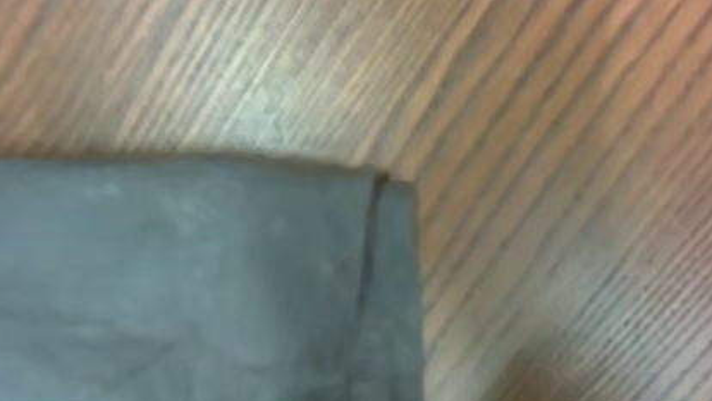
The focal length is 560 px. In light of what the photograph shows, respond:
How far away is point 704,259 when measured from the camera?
0.22 meters

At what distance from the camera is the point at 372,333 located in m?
0.23

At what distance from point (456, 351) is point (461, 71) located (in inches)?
4.32

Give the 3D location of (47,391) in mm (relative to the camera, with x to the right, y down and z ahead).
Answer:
(-134, 83, 229)

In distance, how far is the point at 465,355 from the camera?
0.739 ft

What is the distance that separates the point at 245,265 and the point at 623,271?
0.15 meters

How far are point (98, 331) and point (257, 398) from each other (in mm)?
72

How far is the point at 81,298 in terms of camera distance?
22.4cm

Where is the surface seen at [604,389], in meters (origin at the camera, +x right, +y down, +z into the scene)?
(0.100, 0.077, 0.226)

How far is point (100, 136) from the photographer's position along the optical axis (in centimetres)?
21.8

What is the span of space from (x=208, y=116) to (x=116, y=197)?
50 millimetres

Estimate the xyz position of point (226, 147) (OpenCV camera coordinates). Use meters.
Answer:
(-0.051, -0.021, 0.218)

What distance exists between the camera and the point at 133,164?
0.22 meters

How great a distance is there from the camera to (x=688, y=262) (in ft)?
0.72

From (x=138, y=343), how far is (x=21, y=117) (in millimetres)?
103

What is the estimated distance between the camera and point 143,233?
0.723 feet

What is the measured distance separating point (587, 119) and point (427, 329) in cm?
10.0

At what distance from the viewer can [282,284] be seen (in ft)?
0.73
